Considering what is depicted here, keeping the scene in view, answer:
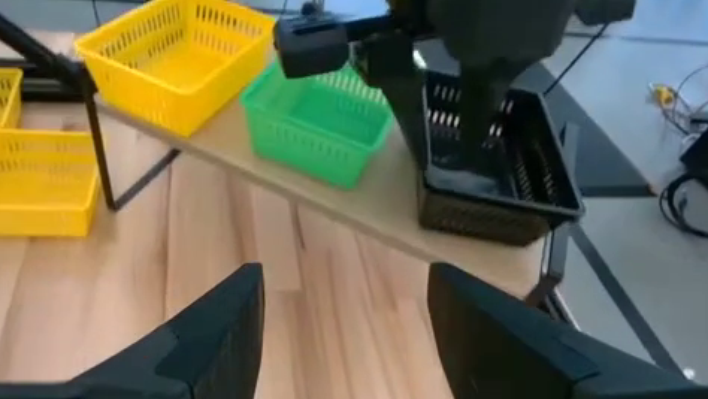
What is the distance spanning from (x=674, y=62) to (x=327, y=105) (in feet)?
11.840

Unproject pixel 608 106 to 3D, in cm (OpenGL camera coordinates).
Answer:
(135.8, 49.8, -272.4)

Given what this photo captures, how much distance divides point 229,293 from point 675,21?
4183mm

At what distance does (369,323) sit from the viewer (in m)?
0.487

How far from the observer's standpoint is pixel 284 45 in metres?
0.238

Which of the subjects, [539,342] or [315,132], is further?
[315,132]

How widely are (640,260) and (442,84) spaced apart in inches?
71.48

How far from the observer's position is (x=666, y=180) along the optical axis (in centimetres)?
233.8

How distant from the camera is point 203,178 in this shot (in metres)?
0.572

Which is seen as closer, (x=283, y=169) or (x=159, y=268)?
(x=283, y=169)

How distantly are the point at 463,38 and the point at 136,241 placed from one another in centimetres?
39.8

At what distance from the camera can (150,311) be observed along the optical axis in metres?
0.438

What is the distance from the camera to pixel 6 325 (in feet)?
1.298

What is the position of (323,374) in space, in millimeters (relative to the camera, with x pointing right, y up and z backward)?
(-29, -159, -439)

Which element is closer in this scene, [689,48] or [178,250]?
[178,250]

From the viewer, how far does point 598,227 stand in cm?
202.0

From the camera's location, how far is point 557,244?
36.4cm

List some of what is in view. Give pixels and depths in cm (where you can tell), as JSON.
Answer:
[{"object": "green basket", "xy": [314, 123]}, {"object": "yellow basket", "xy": [179, 53], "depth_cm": 47.3}, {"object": "black basket", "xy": [523, 183], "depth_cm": 41.8}, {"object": "light-wood shelf", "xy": [389, 205], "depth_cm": 39.5}]
